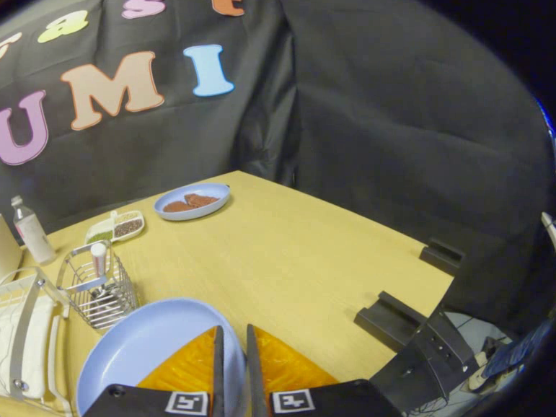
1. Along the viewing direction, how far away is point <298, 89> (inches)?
~37.6 in
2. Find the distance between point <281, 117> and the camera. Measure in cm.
~95.3 cm
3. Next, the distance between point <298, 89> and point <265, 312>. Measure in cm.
~104.8 cm
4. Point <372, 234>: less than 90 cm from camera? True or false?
true
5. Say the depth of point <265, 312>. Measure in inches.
~10.3 in
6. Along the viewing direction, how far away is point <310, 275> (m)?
~0.324 m
